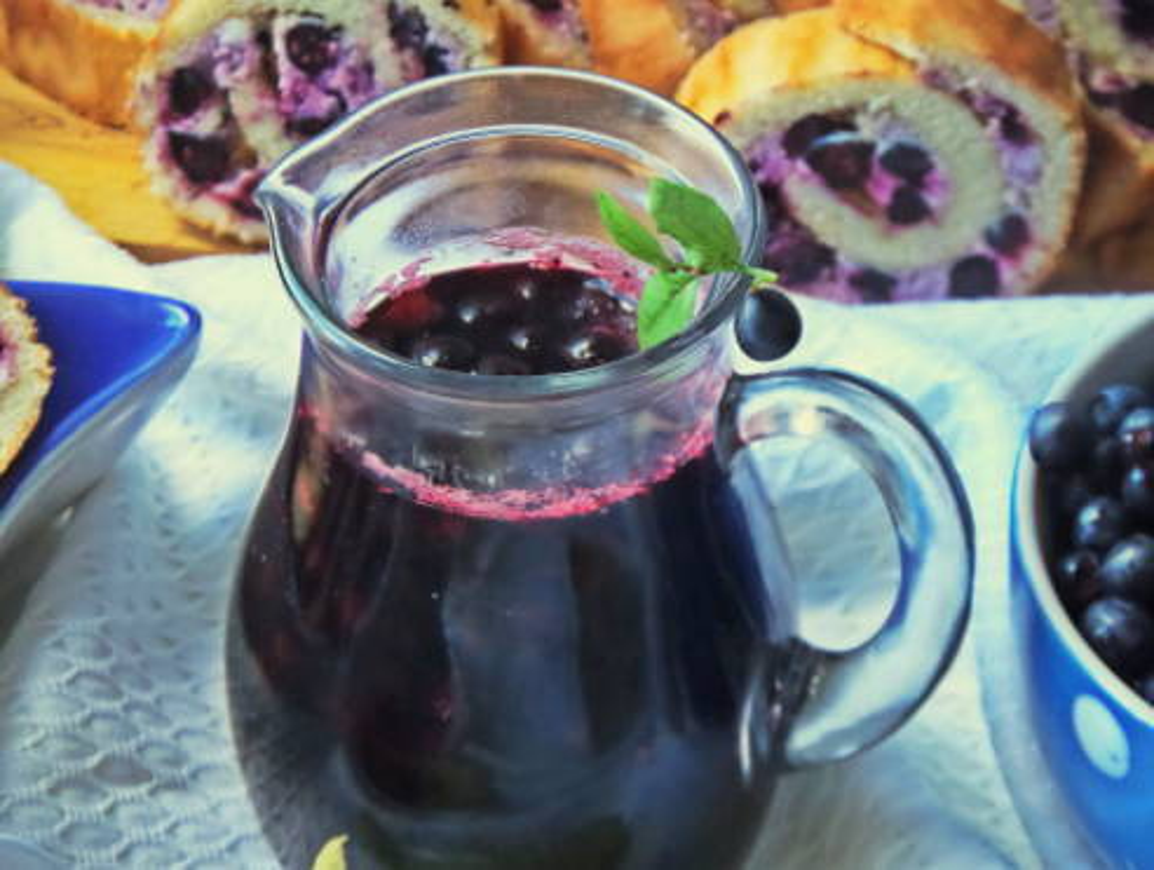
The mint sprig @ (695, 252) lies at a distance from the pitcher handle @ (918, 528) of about 3 in.
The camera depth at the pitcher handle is 19 in.
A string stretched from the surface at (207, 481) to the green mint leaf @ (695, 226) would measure 8 in.
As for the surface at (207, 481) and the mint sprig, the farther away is the surface at (207, 481).
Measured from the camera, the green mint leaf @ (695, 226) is 18 in away.
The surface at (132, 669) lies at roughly 22 in from the camera.
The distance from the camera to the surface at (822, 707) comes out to 20 in.
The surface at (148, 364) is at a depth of 24 in.
